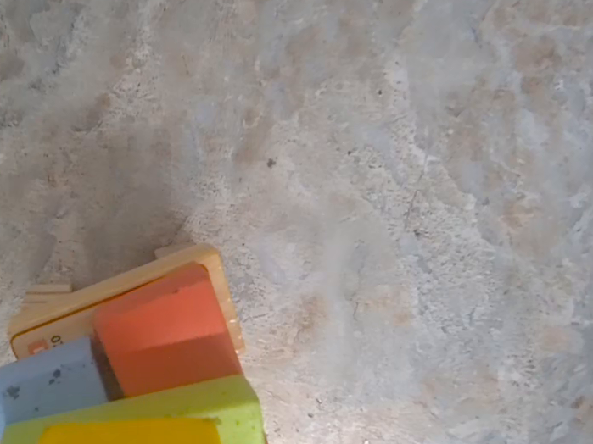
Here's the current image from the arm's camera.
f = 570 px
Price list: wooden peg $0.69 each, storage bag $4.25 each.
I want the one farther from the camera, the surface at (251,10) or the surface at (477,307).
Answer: surface at (477,307)
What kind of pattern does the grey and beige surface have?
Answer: Mottled and stone-like
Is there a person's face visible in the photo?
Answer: No, there isn't.
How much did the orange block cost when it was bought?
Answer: The photo can't show what the orange block cost, so I can't tell.
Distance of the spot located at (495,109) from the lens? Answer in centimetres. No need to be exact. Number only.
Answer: 22
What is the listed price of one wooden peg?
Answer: One wooden peg is listed at $0.69.
